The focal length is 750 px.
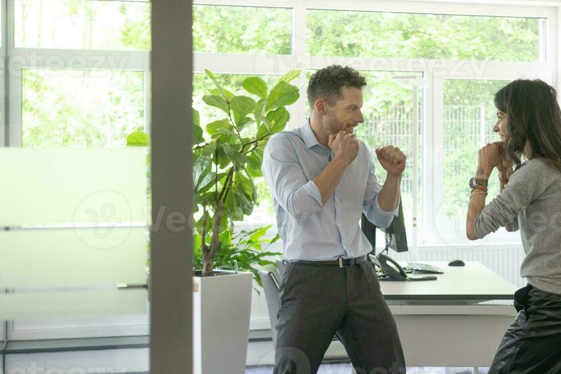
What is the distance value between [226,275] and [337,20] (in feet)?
9.11

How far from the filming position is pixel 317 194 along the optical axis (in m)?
2.36

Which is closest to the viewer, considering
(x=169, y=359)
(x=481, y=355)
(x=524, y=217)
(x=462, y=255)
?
(x=169, y=359)

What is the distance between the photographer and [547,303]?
209 centimetres

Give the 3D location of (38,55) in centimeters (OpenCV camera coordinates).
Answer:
(-57, -31, 185)

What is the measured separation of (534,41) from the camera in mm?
6065

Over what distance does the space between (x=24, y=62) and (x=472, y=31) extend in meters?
4.73

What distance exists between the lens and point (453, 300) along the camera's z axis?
301cm

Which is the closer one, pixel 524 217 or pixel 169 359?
pixel 169 359

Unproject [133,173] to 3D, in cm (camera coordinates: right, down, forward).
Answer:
(-33, -3, 174)

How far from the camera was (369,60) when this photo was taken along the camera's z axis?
5780mm

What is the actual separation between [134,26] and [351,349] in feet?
4.11

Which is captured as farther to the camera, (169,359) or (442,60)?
(442,60)

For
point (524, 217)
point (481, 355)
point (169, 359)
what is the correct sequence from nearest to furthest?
point (169, 359) < point (524, 217) < point (481, 355)

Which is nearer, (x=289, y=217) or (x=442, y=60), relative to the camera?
(x=289, y=217)

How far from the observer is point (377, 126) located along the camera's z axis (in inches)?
229

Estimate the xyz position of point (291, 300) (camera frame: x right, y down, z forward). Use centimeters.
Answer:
(4, 37, 241)

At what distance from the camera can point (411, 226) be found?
19.1 ft

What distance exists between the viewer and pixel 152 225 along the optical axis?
65.1 inches

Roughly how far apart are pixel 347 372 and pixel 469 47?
285cm

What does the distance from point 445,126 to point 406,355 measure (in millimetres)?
3226

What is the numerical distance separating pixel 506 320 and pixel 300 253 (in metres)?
1.08

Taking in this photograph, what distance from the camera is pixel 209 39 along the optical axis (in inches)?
223
